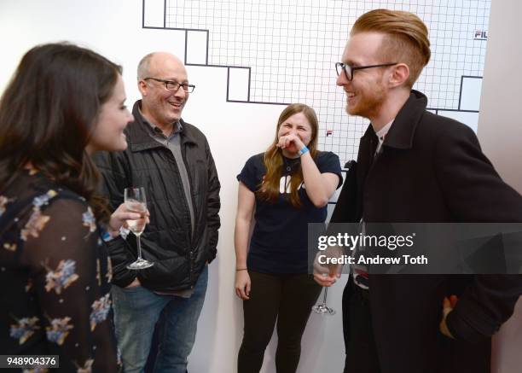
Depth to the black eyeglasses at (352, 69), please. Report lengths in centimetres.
116 cm

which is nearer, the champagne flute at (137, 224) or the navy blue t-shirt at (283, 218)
The champagne flute

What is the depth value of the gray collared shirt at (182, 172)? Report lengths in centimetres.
153 cm

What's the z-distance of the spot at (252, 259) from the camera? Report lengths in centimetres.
170 cm

